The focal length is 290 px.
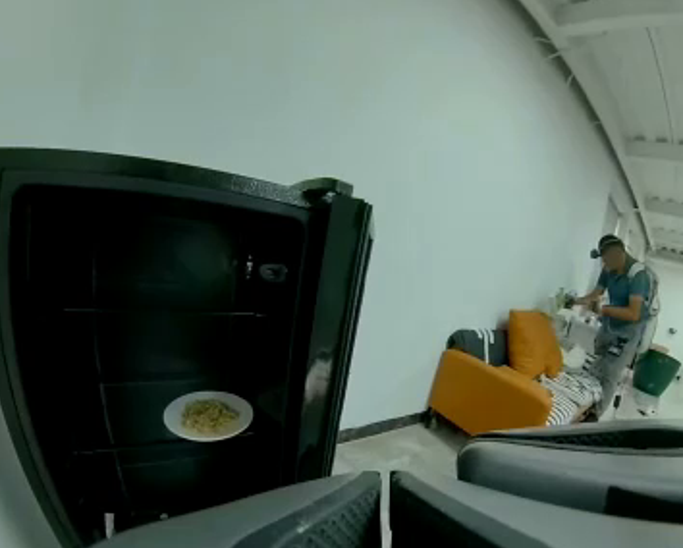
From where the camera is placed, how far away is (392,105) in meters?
1.20

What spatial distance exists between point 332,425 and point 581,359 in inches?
106.96

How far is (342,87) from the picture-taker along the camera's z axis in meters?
1.08

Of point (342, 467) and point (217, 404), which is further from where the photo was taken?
point (342, 467)

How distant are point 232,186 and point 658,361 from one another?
5.08 m

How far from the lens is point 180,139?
34.24 inches

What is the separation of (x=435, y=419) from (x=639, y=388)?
12.339ft

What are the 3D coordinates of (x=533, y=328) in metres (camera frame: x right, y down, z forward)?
(1.399, 0.361, 1.825)

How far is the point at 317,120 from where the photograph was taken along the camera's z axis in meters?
1.07

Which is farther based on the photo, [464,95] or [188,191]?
[464,95]

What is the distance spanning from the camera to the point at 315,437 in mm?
367

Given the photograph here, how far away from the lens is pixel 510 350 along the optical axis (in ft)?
5.81

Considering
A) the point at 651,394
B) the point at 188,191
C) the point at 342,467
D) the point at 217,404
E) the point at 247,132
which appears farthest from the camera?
the point at 651,394

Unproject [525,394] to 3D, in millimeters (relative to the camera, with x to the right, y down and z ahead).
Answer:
(914, 578, 1182)

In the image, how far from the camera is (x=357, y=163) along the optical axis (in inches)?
46.18

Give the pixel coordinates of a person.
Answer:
(618, 296)

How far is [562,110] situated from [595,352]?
80.60 inches

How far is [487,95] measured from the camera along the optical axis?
1438mm
